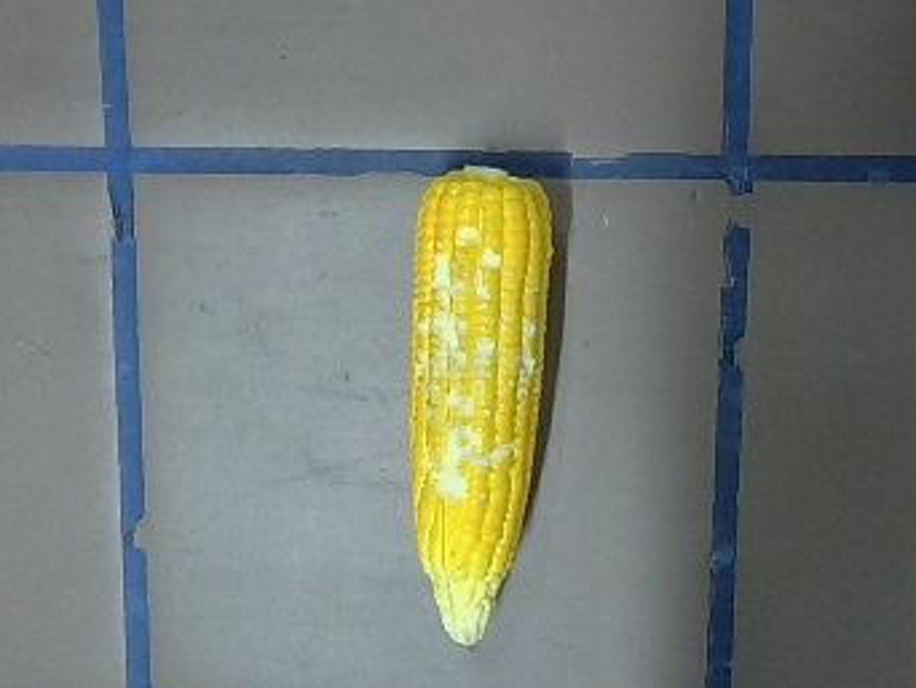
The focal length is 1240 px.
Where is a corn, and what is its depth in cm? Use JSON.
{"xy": [483, 239], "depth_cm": 43.4}
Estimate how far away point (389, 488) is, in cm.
50.4
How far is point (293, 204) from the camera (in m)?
0.485
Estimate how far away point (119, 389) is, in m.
0.502
